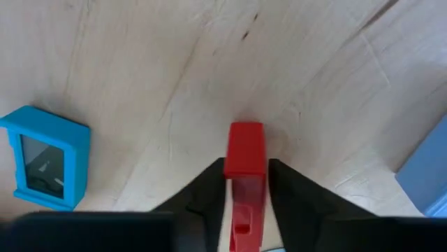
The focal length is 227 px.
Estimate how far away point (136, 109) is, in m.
0.113
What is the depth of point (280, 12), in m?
0.084
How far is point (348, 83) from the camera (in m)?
0.097
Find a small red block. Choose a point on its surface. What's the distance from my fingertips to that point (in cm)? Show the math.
Where the fingertips would meet: at (246, 167), depth ≈ 11.0 cm
Small red block: at (245, 142), depth ≈ 9.7 cm
Forward = object depth - fingertip depth = 9.7 - 11.0 = -1.3 cm
Right of the fingertips ≈ -0.1 cm
Down from the fingertips ≈ -1.3 cm
Straight-line distance = √(forward² + right² + down²) = √((-1.3)² + (-0.1)² + (-1.3)²) = 1.8 cm
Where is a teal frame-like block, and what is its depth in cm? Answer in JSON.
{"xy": [46, 157], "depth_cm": 12.4}
